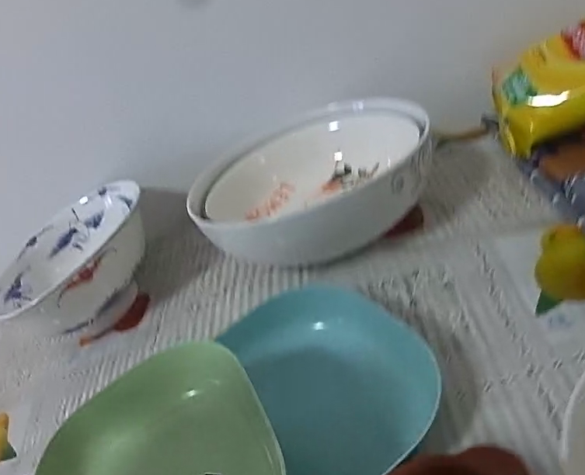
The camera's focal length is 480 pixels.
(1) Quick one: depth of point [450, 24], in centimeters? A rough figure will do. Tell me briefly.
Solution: In camera coordinates, point [450, 24] has a depth of 41 centimeters.
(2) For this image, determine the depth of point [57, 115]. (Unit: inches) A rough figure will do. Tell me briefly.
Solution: Relative to the camera, point [57, 115] sits at a depth of 17 inches.
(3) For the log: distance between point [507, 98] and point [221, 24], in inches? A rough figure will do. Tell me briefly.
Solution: Point [221, 24] lies at a distance from point [507, 98] of about 10 inches.
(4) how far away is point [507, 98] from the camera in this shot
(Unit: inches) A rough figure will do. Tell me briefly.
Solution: From where the picture was taken, point [507, 98] is about 14 inches away.
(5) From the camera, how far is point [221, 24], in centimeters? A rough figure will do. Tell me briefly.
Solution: Measured from the camera, point [221, 24] is 41 centimeters away.
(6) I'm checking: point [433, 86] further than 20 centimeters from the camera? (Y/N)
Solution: Y
